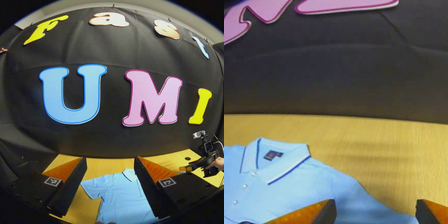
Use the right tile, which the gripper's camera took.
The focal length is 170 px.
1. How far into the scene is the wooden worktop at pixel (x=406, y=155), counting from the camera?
29.9 cm
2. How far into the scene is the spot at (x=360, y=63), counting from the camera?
30.6 cm
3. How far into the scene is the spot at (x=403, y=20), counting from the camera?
21.6 cm
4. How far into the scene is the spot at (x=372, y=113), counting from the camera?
40.8 cm
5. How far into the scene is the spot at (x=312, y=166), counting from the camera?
30.2 cm
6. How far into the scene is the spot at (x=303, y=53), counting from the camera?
31.8 cm
